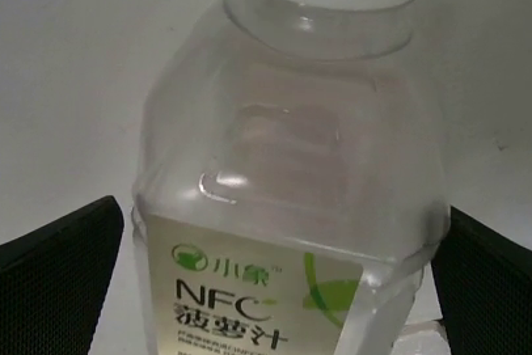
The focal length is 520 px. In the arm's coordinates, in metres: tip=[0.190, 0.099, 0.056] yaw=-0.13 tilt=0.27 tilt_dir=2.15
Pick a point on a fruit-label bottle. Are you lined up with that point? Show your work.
Fruit-label bottle: pixel (290, 222)
Where the gripper would land: (273, 207)
Offset right in the picture ≈ 0.010 m
Offset up in the picture ≈ 0.022 m, after correcting for the viewing angle (in raw pixels, the point is below the landing spot)
Picture right, in the arm's axes = (cos(yaw), sin(yaw)) = (cos(-0.13), sin(-0.13)) = (0.992, -0.130)
Picture up, in the arm's axes = (-sin(yaw), cos(yaw)) = (0.130, 0.992)
Move = offset right × picture right + offset up × picture up = 0.010 × (0.992, -0.130) + 0.022 × (0.130, 0.992) = (0.013, 0.021) m
New position = tip + move = (0.190, 0.099) + (0.013, 0.021) = (0.203, 0.120) m
Distance to move = √(0.013² + 0.021²) = 0.025 m
Lined up (within 0.02 m)? 0.025 ≥ 0.02, so no
